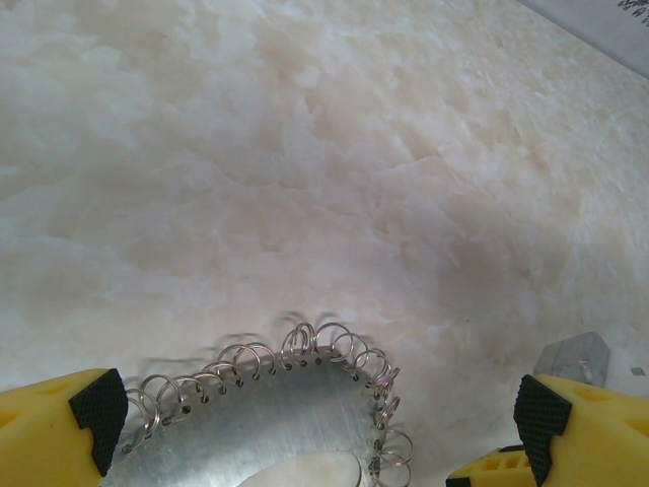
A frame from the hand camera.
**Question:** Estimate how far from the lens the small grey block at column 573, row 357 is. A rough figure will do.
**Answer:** Approximately 0.16 m.

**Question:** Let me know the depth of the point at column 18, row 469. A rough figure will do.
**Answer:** Approximately 0.06 m.

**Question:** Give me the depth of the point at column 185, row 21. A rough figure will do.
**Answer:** Approximately 0.26 m.

